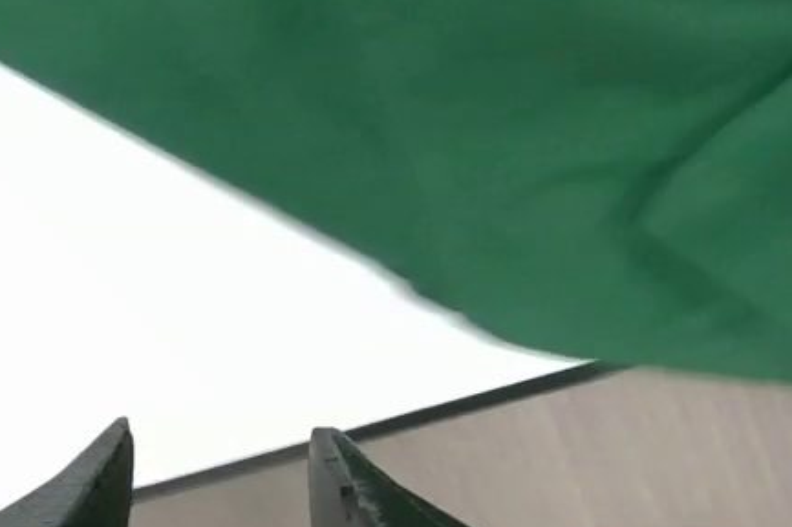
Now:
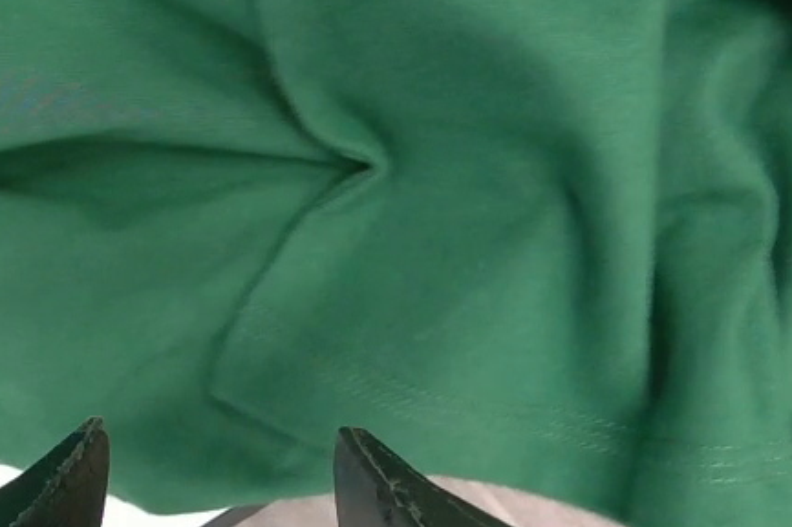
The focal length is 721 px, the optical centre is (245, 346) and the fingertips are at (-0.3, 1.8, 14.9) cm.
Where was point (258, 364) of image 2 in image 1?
[702, 205]
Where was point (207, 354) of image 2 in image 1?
[639, 184]
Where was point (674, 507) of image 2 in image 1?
out of view
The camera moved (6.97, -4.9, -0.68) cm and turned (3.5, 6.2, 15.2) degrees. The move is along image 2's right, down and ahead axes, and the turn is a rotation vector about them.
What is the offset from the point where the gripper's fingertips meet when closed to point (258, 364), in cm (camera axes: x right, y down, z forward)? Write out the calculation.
Match in image 1: (702, 205)
Lens distortion: small
Without the rotation = (702, 205) rotated by (-3.5, -6.2, -15.2) degrees = (552, 160)
Parallax in x = 552 − 258 = 294 px
Pixels from centre = 552 − 245 = 307 px
Depth = (focal length × move right − pixels from centre × move ahead) / parallax = (721 × 6.97 − 307 × (-0.68)) / 294 = (5025.37 − (-208.76)) / 294 = 5234.13 / 294 = 17.8 cm
Right of the camera = (x − centre x) × depth / focal length = (258 − 245) × 17.8 / 721 = 0.3 cm
Down from the camera = (y − centre y) × depth / focal length = (364 − 346) × 17.8 / 721 = 0.4 cm
From the fingertips = (right, down, depth) − fingertips = (0.3, 0.4, 17.8) − (-0.3, 1.8, 14.9) = (0.6, -1.4, 2.9) cm
Between the fingers? no
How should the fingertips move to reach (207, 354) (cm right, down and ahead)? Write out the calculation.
Match in image 1: (639, 184)
Lens distortion: small
Without the rotation = (639, 184) rotated by (-3.5, -6.2, -15.2) degrees = (493, 154)
Parallax in x = 493 − 207 = 286 px
Pixels from centre = 493 − 245 = 248 px
Depth = (focal length × move right − pixels from centre × move ahead) / parallax = (721 × 6.97 − 248 × (-0.68)) / 286 = (5025.37 − (-168.64)) / 286 = 5194.01 / 286 = 18.2 cm
Right of the camera = (x − centre x) × depth / focal length = (207 − 245) × 18.2 / 721 = -1.0 cm
Down from the camera = (y − centre y) × depth / focal length = (354 − 346) × 18.2 / 721 = 0.2 cm
From the fingertips = (right, down, depth) − fingertips = (-1.0, 0.2, 18.2) − (-0.3, 1.8, 14.9) = (-0.7, -1.6, 3.3) cm
Between the fingers? no
